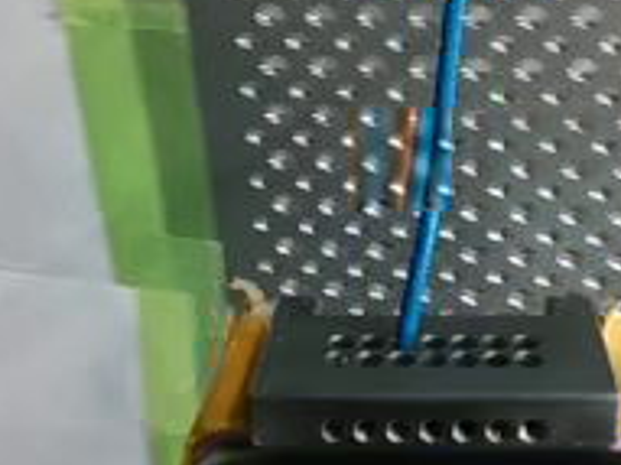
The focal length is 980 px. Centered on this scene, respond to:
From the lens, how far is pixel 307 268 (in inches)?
16.79

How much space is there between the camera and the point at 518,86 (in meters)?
0.364

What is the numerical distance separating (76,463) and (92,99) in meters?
0.203

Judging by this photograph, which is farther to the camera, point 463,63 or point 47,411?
point 47,411

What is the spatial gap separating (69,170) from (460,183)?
6.62 inches

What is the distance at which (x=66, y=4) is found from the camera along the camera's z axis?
398 mm

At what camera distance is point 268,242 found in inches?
16.68

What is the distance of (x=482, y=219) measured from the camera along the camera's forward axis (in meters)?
0.393

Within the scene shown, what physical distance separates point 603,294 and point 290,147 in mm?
142

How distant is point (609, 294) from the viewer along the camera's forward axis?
0.394 metres

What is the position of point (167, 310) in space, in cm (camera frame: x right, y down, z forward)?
(-6.4, 3.5, 45.4)

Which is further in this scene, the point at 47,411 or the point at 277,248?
the point at 47,411

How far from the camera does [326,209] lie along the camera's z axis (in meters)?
0.409

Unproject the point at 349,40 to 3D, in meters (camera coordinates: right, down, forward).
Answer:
(0.015, -0.073, 0.372)

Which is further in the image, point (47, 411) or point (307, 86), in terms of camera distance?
point (47, 411)

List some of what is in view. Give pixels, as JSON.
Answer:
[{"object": "blue cable", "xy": [450, 69]}, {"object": "black connector", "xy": [440, 388]}]

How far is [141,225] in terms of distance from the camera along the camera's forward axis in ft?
1.433

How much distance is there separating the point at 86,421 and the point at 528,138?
0.267 meters
